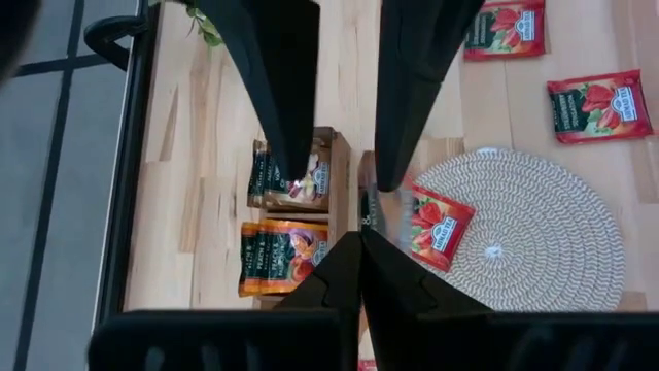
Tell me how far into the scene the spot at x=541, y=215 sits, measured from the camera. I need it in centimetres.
I'd say 29.8 cm.
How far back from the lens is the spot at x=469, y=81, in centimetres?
Somewhere near 34.5 cm.
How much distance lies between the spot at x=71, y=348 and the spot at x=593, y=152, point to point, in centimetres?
Somewhere around 192.3 cm.
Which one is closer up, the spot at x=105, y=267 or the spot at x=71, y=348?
Looks like the spot at x=105, y=267.
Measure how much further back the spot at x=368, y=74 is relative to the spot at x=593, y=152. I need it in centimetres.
Close to 7.5 cm.
